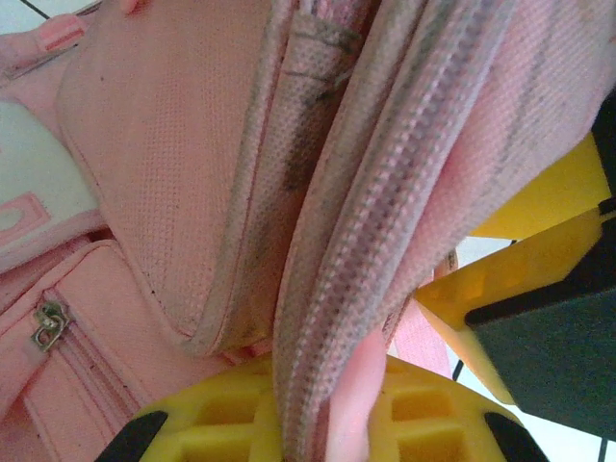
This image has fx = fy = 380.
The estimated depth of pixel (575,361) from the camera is 8cm.
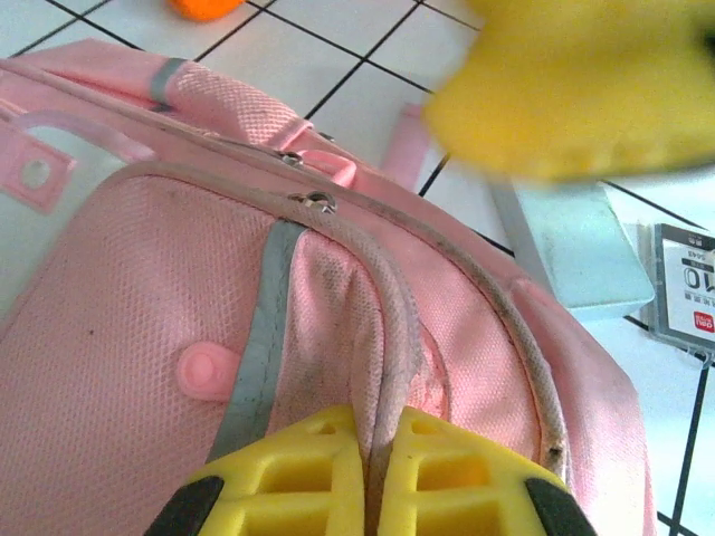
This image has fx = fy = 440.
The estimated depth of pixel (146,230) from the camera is 13cm.
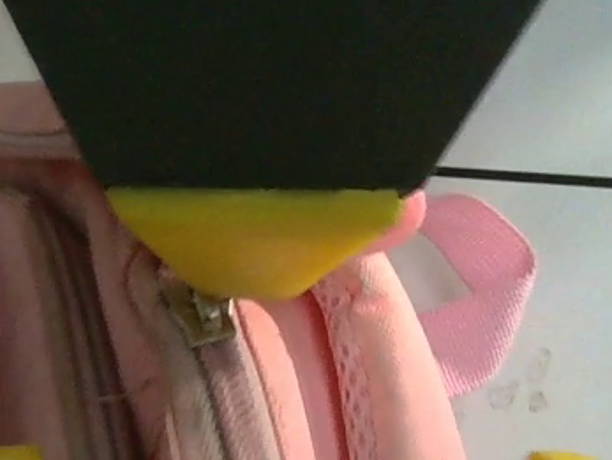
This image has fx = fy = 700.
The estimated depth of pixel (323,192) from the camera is 8cm.
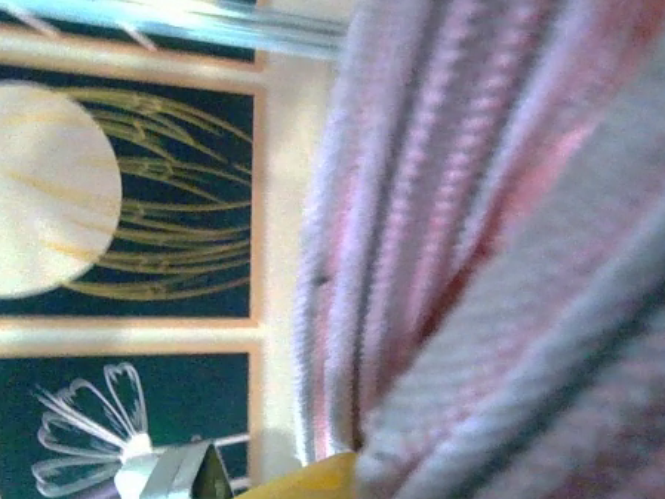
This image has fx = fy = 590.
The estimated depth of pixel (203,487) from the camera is 25cm.
